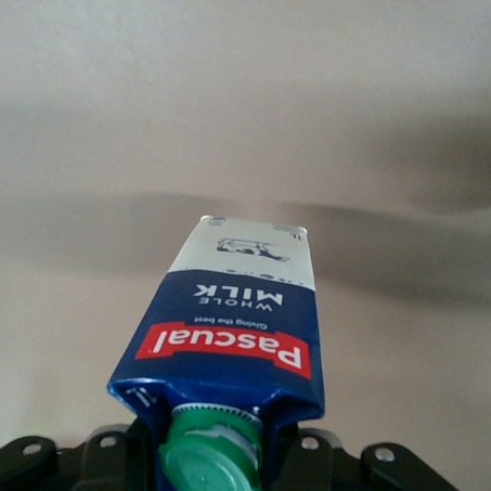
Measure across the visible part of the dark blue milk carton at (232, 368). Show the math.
True size ≈ 6.1 cm
Opposite edges: (116, 368), (321, 368)
Size in the image = 321 − 116 = 205 px
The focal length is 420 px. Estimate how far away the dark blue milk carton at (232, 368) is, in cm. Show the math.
Depth = focal length × true size ÷ size in the image = 420 × 6.1 ÷ 205 = 12.5 cm
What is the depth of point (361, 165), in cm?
39.6
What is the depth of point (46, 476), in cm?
10.4
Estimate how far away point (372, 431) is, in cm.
52.7
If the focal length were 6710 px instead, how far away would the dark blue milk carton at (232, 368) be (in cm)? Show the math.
Depth = focal length × true size ÷ size in the image = 6710 × 6.1 ÷ 205 = 199.7 cm
